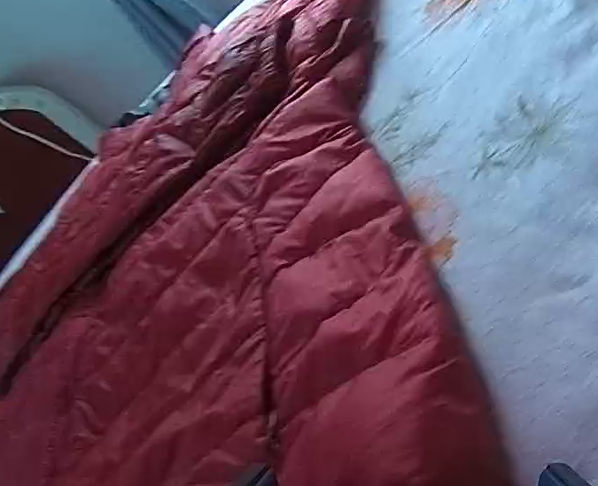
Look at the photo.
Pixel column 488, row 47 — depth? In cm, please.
roughly 32.9 cm
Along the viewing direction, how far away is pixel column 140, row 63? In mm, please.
roughly 1683 mm
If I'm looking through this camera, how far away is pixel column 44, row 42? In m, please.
roughly 1.623 m
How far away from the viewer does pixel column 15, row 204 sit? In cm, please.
roughly 182.3 cm
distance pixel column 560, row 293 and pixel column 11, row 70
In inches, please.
roughly 69.6 in
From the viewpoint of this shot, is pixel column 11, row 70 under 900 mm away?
no
